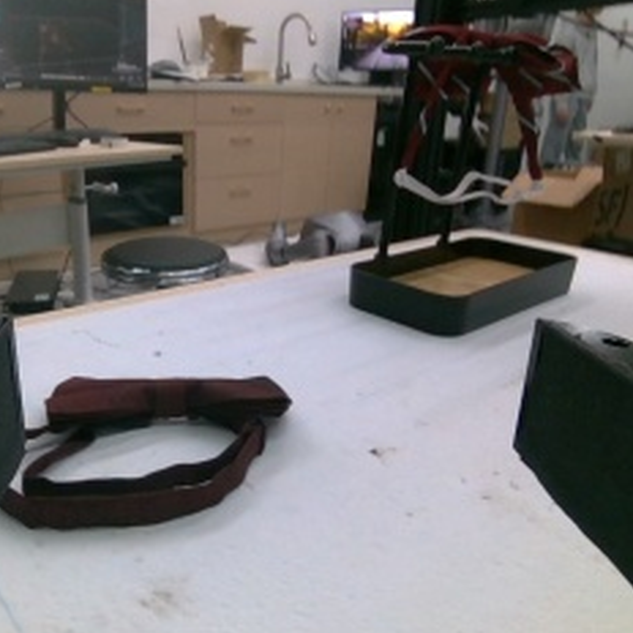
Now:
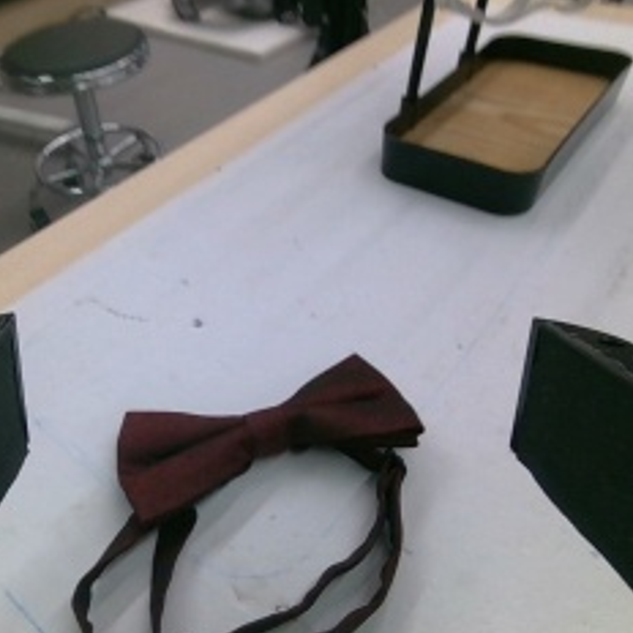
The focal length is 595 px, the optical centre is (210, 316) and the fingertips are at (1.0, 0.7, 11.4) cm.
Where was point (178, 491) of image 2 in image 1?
[83, 405]
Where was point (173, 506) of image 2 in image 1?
[77, 412]
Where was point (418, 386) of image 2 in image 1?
[312, 407]
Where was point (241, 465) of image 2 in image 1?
[141, 409]
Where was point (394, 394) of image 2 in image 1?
[282, 394]
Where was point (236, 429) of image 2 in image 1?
[143, 382]
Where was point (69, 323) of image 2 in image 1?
[61, 340]
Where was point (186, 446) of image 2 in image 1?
[102, 387]
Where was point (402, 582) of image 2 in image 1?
[235, 502]
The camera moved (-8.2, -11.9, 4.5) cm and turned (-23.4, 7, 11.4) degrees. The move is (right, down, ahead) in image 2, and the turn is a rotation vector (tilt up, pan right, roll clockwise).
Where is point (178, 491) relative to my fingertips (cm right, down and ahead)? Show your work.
In image 1: (83, 405)
Lens distortion: small
Corrected for the turn = (83, 405) rotated by (23.4, -7, -11.4) degrees = (-2, 191)
Shift in y = 191 − 491 = -300 px
Pixels from centre = 191 − 316 = -125 px
Depth = (focal length × move down − pixels from centre × move ahead) / shift = (595 × (-11.9) − (-125) × 4.5) / (-300) = (-7080.5 − (-562.5)) / (-300) = -6518 / (-300) = 21.7 cm
Right of the camera = (x − centre x) × depth / focal length = (178 − 210) × 21.7 / 595 = -1.2 cm
Down from the camera = (y − centre y) × depth / focal length = (491 − 316) × 21.7 / 595 = 6.4 cm
From the fingertips = (right, down, depth) − fingertips = (-1.2, 6.4, 21.7) − (1.0, 0.7, 11.4) = (-2.2, 5.7, 10.3) cm
Between the fingers? no
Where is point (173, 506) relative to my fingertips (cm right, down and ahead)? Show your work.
In image 1: (77, 412)
Lens distortion: small
Corrected for the turn = (77, 412) rotated by (23.4, -7, -11.4) degrees = (-6, 199)
Shift in y = 199 − 506 = -307 px
Pixels from centre = 199 − 316 = -117 px
Depth = (focal length × move down − pixels from centre × move ahead) / shift = (595 × (-11.9) − (-117) × 4.5) / (-307) = (-7080.5 − (-526.5)) / (-307) = -6554 / (-307) = 21.3 cm
Right of the camera = (x − centre x) × depth / focal length = (173 − 210) × 21.3 / 595 = -1.3 cm
Down from the camera = (y − centre y) × depth / focal length = (506 − 316) × 21.3 / 595 = 6.8 cm
From the fingertips = (right, down, depth) − fingertips = (-1.3, 6.8, 21.3) − (1.0, 0.7, 11.4) = (-2.3, 6.1, 9.9) cm
Between the fingers? no
